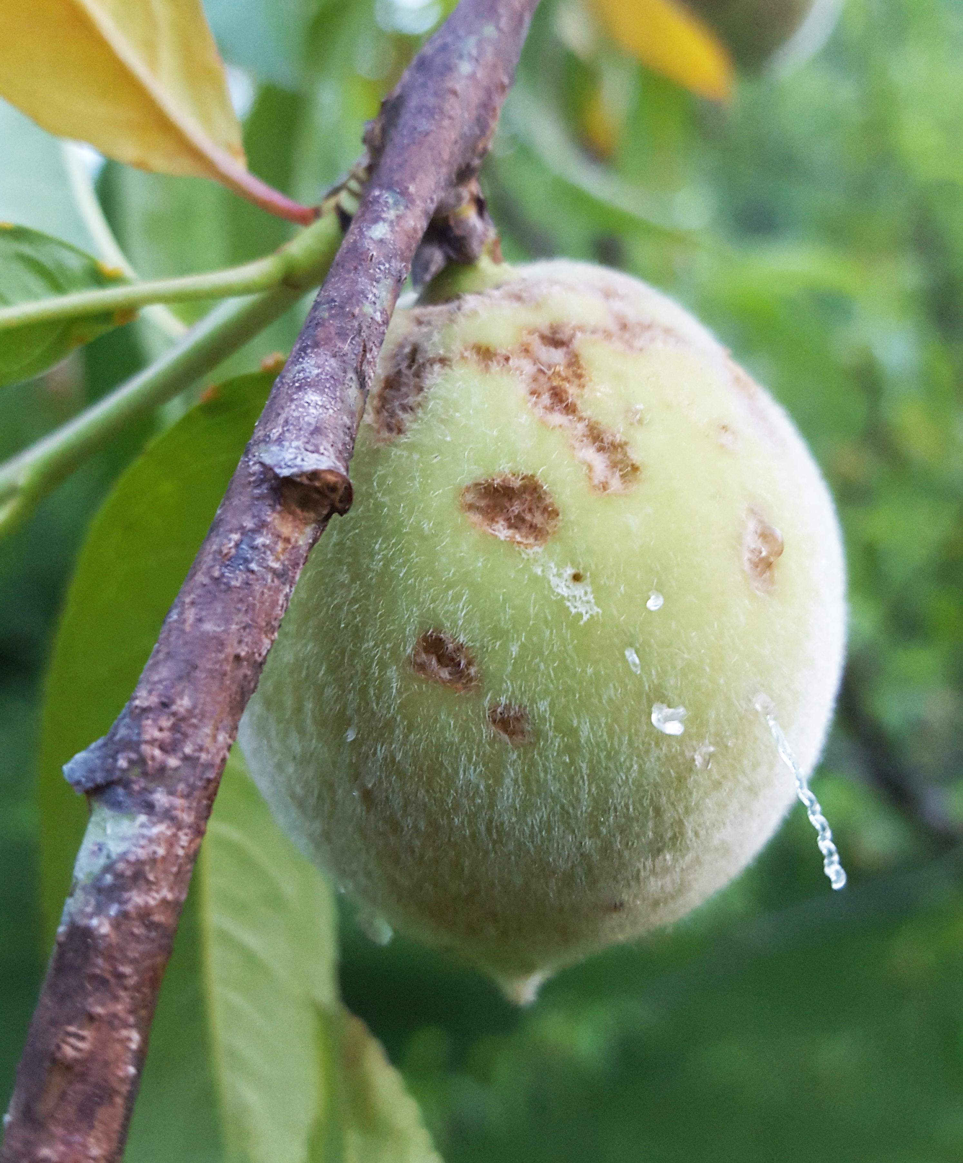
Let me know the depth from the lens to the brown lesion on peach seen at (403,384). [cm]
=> 11.7 cm
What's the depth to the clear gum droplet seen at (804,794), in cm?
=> 11.1 cm
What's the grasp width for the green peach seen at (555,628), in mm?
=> 47 mm
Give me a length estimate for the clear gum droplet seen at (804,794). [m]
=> 0.014 m
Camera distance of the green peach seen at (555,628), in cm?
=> 10.8 cm
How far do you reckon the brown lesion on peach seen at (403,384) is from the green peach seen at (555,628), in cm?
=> 2.2 cm
